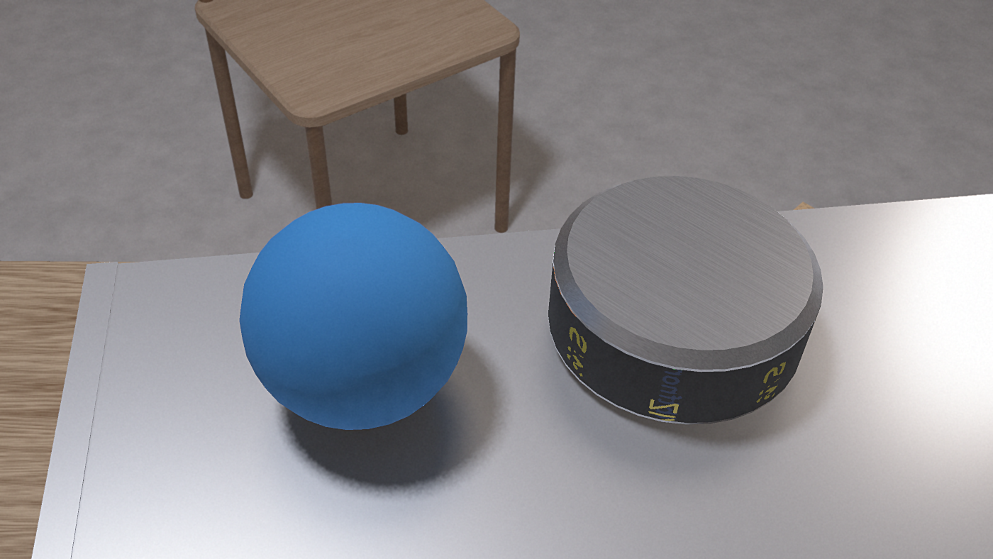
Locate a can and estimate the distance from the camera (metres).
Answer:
[682,299], 0.311 metres

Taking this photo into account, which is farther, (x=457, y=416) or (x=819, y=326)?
(x=819, y=326)

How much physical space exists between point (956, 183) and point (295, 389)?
221.6 centimetres

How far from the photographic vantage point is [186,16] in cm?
259.2

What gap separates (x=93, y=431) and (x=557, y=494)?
14.3cm

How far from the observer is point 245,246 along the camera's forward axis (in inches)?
80.03

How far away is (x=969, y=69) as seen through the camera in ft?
8.254

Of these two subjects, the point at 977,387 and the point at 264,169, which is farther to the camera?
the point at 264,169

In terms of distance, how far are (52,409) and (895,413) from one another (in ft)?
2.884

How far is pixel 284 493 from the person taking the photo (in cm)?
30.1

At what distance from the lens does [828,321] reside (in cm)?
35.3

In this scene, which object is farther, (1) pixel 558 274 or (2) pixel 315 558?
(1) pixel 558 274

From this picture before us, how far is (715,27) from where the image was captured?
2.618m

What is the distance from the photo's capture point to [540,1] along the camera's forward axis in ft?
8.797

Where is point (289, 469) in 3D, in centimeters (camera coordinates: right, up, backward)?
(-6.2, -5.7, -30.7)

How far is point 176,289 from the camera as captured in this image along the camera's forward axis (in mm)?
356

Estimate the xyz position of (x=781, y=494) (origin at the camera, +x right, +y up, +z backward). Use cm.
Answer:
(8.5, -6.4, -30.5)

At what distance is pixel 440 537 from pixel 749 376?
0.102 m
